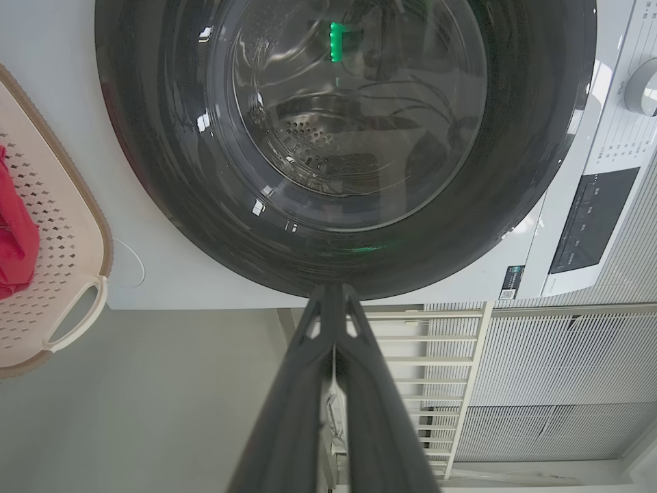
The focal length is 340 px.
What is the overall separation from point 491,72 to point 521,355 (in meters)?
1.913

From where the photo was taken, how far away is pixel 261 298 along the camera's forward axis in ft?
1.745

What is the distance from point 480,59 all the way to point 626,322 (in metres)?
2.012

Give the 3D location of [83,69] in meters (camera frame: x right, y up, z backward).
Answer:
(-0.308, 0.223, -0.414)

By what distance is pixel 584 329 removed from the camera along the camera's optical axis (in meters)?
1.710

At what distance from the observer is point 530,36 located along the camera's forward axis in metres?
0.316

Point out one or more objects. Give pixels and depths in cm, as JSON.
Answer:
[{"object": "basket", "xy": [65, 226], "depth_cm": 45.8}, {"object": "door", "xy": [168, 171], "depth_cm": 40.7}]

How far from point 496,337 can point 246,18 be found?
188.7 centimetres

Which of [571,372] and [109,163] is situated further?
[571,372]

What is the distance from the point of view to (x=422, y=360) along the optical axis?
187.0 cm

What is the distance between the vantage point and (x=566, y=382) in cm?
188.9

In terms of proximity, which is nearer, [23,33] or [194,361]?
[23,33]

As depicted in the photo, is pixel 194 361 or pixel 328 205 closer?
pixel 328 205

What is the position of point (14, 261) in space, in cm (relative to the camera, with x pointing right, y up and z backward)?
(-40.6, -2.0, -41.6)

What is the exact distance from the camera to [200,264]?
51.6cm

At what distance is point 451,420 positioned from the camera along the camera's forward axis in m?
2.055

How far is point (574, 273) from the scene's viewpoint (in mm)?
489

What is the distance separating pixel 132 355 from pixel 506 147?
0.810m
